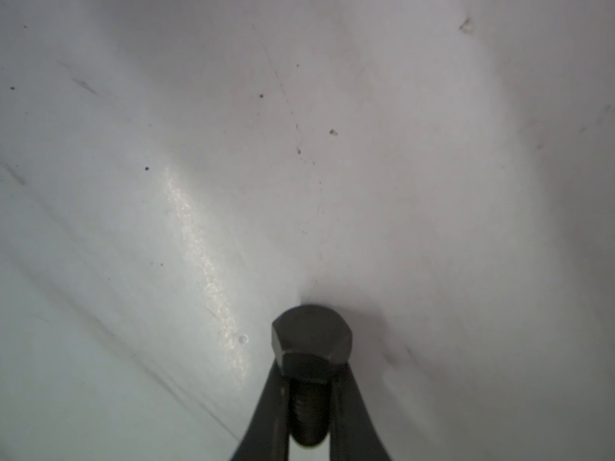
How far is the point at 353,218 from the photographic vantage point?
0.303 feet

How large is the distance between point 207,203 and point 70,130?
0.226ft

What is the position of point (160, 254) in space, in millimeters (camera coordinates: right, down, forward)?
(-61, 9, 107)

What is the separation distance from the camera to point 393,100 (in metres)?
0.086

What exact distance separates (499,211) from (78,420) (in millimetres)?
194

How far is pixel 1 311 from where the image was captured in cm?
12.5

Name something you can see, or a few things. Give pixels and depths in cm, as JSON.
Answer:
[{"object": "black bolt", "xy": [311, 338], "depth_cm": 8.0}]

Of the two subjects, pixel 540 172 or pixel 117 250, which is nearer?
pixel 540 172

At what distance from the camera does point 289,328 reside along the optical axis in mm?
84

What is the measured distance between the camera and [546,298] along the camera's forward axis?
0.085 meters

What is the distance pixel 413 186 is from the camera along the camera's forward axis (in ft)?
0.288

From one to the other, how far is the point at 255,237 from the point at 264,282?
1.7 cm

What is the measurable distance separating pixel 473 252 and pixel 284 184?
0.226 feet

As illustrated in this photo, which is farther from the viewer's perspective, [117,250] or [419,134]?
[117,250]

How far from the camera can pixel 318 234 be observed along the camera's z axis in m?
0.095

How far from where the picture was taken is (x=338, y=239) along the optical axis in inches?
3.70

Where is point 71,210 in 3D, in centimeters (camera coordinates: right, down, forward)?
(-10.3, -0.8, 11.2)
